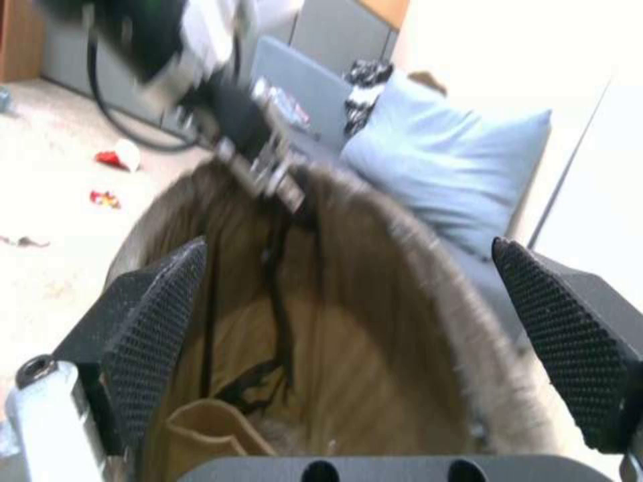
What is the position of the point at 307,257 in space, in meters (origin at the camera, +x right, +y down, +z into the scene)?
(-0.011, 0.007, 0.250)

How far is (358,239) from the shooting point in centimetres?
22.8

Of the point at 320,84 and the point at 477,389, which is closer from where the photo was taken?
the point at 477,389

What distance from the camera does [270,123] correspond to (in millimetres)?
196

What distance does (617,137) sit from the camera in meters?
0.803

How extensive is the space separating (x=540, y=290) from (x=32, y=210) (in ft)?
3.353

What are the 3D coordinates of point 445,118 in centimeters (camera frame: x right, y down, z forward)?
(41.6, -31.6, 108.4)

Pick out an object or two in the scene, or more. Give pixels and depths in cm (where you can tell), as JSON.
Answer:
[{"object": "red wrapper", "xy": [103, 196], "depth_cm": 97.6}, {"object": "bin", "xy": [402, 282], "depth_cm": 21.3}, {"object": "red-and-white cup", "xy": [121, 156]}]

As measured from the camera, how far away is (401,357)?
223 mm

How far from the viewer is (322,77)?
5.491 ft

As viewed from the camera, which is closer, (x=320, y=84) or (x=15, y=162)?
(x=15, y=162)

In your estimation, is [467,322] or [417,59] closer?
[467,322]

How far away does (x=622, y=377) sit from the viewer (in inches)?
2.75

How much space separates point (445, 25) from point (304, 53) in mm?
701

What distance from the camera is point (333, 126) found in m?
1.710

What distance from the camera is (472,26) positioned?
125.8 centimetres

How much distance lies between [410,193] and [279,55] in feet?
3.125

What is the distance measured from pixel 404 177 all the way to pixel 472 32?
59.4cm
